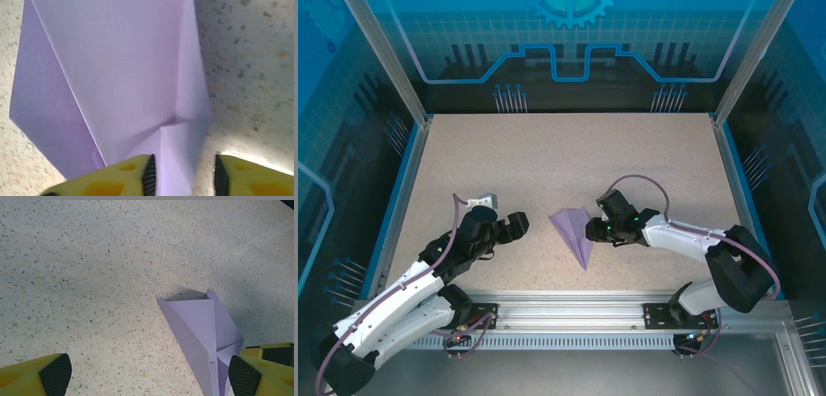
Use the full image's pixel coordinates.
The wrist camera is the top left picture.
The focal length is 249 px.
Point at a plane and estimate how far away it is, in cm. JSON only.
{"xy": [123, 47], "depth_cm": 11.9}
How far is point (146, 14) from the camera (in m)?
0.120
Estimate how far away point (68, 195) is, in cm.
6.2
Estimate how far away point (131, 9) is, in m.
0.117
